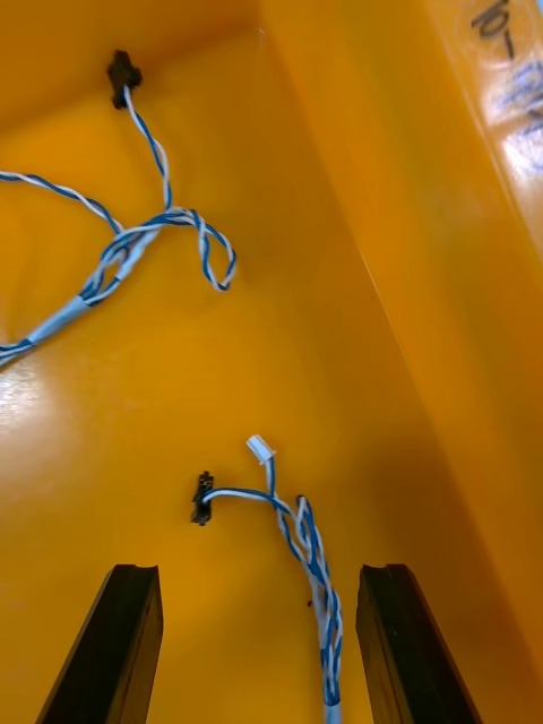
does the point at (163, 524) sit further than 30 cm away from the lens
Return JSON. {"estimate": false}
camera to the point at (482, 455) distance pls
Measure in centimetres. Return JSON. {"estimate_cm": 12.0}
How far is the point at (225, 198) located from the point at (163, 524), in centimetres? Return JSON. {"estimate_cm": 9.8}
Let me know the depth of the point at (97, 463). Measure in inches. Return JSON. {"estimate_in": 5.2}
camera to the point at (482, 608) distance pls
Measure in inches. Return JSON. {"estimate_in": 5.4}
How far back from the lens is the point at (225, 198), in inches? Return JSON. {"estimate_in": 5.1}
